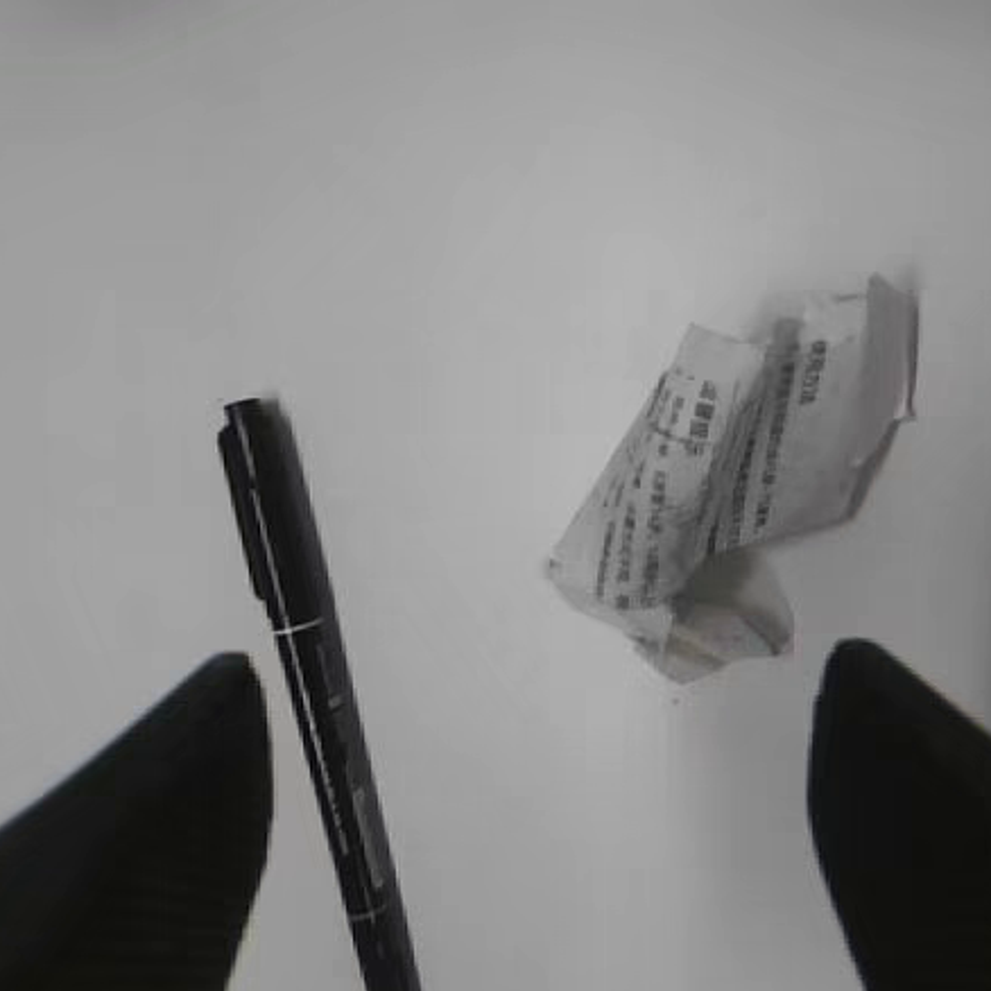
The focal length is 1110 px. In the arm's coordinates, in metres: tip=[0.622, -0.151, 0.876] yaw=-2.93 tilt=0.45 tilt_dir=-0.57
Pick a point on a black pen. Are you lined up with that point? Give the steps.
Black pen: pixel (256, 442)
Spot straight below the gripper: (667, 608)
Gap right in the image: about -0.090 m
Gap up in the image: about 0.025 m
Image right, in the arm's axes = (cos(yaw), sin(yaw)) = (cos(-2.93), sin(-2.93)) = (-0.978, -0.210)
Image up, in the arm's axes = (-sin(yaw), cos(yaw)) = (0.210, -0.978)
Move = gap right * image right + gap up * image up = -0.090 * (-0.978, -0.210) + 0.025 * (0.210, -0.978) = (0.093, -0.006) m
New position = tip + move = (0.622, -0.151) + (0.093, -0.006) = (0.715, -0.157) m
Distance to move = sqrt(0.093^2 + (-0.006)^2) = 0.093 m
Lined up (within 0.02 m)? 0.093 >= 0.02, so no
